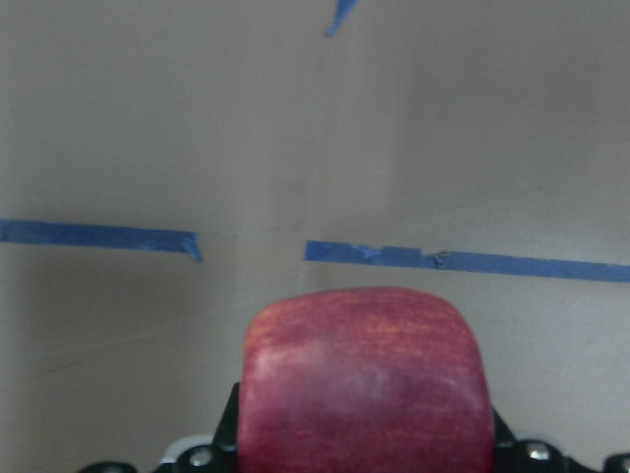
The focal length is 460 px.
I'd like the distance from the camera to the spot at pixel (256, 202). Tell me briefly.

Roughly 21.3 cm from the viewpoint.

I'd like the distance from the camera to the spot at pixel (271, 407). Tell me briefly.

Roughly 12.6 cm from the viewpoint.

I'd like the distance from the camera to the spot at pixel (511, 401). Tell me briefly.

Roughly 25.6 cm from the viewpoint.

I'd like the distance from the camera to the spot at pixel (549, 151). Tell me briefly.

Roughly 23.5 cm from the viewpoint.

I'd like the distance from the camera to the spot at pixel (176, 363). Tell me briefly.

Roughly 21.9 cm from the viewpoint.

